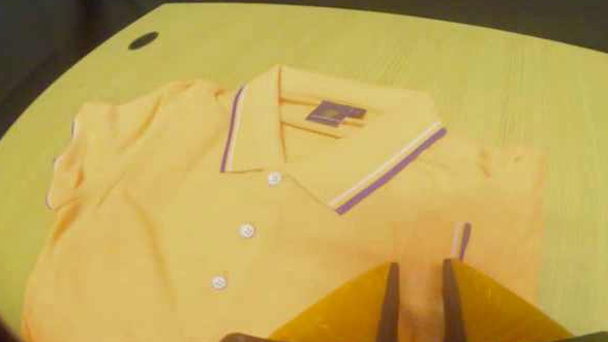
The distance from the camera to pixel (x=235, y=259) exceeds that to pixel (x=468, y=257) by 3.5 cm.
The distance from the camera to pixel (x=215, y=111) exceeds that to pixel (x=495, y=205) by 11.2 cm.
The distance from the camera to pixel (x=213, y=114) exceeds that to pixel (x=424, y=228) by 10.3 cm.
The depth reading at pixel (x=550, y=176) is 17.2 cm.
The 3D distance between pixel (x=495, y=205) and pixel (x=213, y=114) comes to 23.6 cm.
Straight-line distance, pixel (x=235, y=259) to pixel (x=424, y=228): 11.5 cm.
